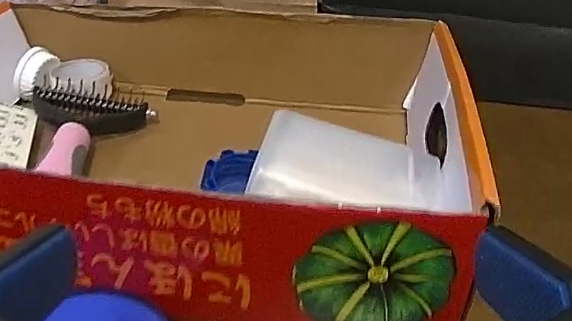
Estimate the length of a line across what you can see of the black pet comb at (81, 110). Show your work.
Physical size: about 8.2 cm
Edges: (33, 106), (154, 118)
Size in the image = sqrt((154 - 33)^2 + (118 - 106)^2) = 122 px
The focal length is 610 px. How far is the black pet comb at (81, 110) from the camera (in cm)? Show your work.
Depth = focal length * physical size / size in the image = 610 * 8.2 / 122 = 41.0 cm
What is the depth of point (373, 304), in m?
0.22
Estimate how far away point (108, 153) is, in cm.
37.1
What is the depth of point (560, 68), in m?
0.43
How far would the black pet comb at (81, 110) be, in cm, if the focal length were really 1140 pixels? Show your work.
Depth = focal length * physical size / size in the image = 1140 * 8.2 / 122 = 76.6 cm
